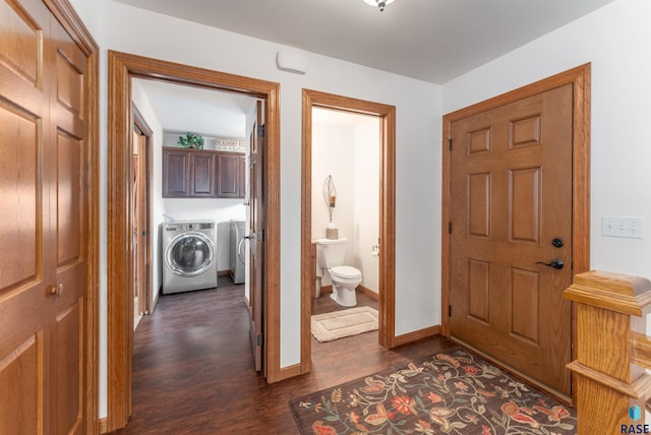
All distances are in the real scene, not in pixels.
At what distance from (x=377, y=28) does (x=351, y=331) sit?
101 inches

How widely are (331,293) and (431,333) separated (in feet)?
5.27

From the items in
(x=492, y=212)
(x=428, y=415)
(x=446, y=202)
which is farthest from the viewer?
(x=446, y=202)

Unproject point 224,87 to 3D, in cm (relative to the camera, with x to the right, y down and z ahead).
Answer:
(-68, -87, 190)

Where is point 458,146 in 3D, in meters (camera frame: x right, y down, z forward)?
(1.20, -0.64, 2.57)

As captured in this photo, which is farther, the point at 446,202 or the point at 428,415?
the point at 446,202

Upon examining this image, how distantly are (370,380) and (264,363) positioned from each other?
777 millimetres

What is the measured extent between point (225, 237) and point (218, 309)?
5.86 feet

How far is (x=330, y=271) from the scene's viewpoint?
3604mm

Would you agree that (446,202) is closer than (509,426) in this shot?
No

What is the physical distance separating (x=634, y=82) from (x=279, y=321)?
2572 millimetres

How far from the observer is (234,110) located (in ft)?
11.3

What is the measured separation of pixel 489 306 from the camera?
232 cm

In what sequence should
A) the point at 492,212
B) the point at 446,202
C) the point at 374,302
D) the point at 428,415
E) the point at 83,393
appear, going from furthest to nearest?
1. the point at 374,302
2. the point at 446,202
3. the point at 492,212
4. the point at 428,415
5. the point at 83,393

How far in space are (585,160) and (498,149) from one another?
1.83 feet

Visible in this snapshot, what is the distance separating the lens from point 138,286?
3154 millimetres

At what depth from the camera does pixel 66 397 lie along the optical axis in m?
1.25

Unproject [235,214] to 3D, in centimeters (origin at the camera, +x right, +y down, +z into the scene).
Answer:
(-163, -5, 514)

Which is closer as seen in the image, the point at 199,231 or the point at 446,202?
the point at 446,202

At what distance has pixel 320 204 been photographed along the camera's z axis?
4148 millimetres

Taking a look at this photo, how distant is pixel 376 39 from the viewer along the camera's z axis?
1986 millimetres

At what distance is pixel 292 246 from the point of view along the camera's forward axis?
2.10 m

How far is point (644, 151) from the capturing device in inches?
60.3
